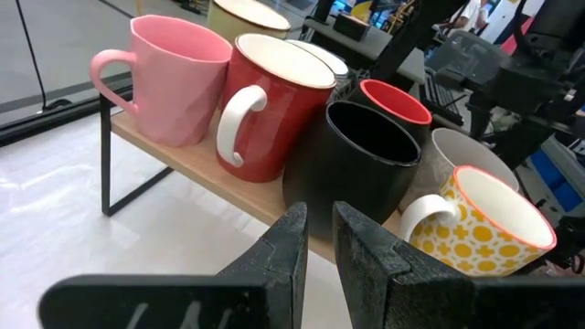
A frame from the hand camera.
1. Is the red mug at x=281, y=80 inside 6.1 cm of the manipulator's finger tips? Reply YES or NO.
NO
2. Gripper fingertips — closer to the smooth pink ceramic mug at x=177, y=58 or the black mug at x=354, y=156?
The black mug
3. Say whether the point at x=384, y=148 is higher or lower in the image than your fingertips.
Higher
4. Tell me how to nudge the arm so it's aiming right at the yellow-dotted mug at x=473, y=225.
12.1 cm to the right / 5.8 cm down
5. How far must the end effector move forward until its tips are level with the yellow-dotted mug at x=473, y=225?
9.2 cm
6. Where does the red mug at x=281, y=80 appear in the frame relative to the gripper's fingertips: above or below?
Above
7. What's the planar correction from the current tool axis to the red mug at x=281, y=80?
2.1 cm to the left / 4.1 cm up
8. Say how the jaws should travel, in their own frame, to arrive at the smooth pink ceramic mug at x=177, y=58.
10.4 cm to the left / 5.7 cm up / 15.5 cm forward
